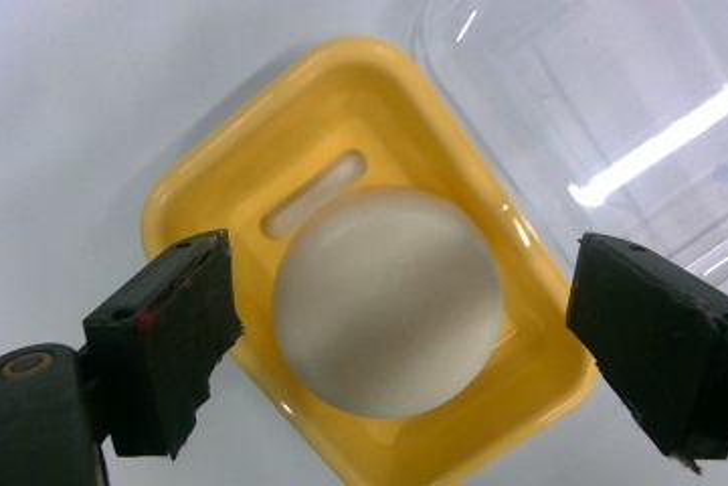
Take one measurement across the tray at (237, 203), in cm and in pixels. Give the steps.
Physical size ≈ 13.2 cm
Edge pixels: (240, 110), (515, 445)
Size in pixels = √((515 - 240)² + (445 - 110)²) = 433 px
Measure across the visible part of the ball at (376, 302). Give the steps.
Physical size ≈ 6.6 cm
Edge pixels: (274, 302), (502, 302)
Size in pixels = 502 - 274 = 228 px
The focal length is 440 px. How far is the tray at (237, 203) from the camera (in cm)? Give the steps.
Distance = focal length × physical size / size in pixels = 440 × 13.2 / 433 = 13.4 cm
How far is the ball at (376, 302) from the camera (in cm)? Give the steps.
Distance = focal length × physical size / size in pixels = 440 × 6.6 / 228 = 12.7 cm
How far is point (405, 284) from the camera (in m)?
0.12
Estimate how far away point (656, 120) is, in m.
0.15
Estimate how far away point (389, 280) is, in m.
0.12
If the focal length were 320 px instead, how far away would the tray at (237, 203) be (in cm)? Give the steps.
Distance = focal length × physical size / size in pixels = 320 × 13.2 / 433 = 9.8 cm
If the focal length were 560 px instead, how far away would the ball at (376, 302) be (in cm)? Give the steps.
Distance = focal length × physical size / size in pixels = 560 × 6.6 / 228 = 16.2 cm
